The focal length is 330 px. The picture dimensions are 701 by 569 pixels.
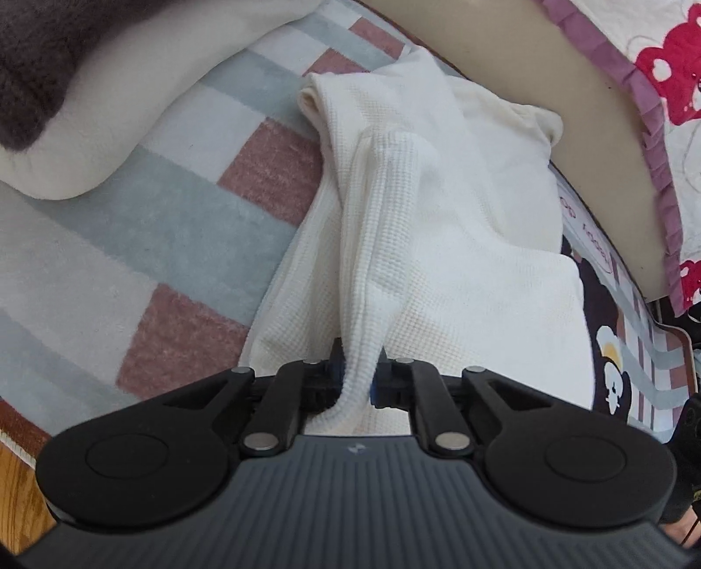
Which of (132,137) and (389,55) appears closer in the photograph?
(132,137)

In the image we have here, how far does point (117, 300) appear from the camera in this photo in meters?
0.14

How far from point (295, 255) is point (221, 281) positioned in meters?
0.04

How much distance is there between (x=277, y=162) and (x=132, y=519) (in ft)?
0.71

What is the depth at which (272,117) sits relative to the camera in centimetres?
22.2

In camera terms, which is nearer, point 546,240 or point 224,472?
point 224,472

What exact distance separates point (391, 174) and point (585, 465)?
0.455 feet

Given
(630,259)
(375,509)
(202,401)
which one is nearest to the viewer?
(375,509)

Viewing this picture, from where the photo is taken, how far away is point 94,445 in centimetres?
4.9

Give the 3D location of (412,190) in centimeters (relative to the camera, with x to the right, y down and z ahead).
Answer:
(2.8, -4.2, 14.9)

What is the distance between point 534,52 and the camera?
335mm

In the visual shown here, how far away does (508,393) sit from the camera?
86 millimetres

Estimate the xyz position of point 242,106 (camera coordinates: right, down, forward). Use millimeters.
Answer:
(-83, -129, 212)

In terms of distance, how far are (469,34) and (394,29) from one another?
107mm

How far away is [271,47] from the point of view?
24.3 cm

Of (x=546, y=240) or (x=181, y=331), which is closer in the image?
(x=181, y=331)

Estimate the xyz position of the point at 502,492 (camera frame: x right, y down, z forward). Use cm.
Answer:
(2.7, 3.9, 4.6)

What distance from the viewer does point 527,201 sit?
0.34 meters

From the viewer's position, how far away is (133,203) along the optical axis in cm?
15.7

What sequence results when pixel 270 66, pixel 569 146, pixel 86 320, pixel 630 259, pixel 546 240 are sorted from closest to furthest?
1. pixel 86 320
2. pixel 270 66
3. pixel 546 240
4. pixel 569 146
5. pixel 630 259

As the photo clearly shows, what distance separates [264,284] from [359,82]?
0.15 meters

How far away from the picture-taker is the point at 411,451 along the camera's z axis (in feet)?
0.20

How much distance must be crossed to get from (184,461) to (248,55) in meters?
0.29
